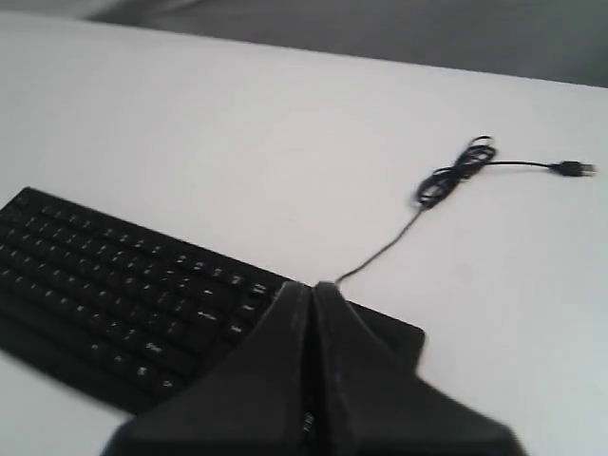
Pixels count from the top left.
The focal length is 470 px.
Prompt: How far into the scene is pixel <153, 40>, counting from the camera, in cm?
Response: 72.4 cm.

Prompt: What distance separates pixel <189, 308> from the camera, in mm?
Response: 377 mm.

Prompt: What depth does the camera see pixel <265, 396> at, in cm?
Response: 6.4 cm.

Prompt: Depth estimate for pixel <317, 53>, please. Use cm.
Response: 64.9 cm.

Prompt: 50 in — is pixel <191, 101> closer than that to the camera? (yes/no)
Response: Yes.

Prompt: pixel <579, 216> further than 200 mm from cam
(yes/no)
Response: Yes.

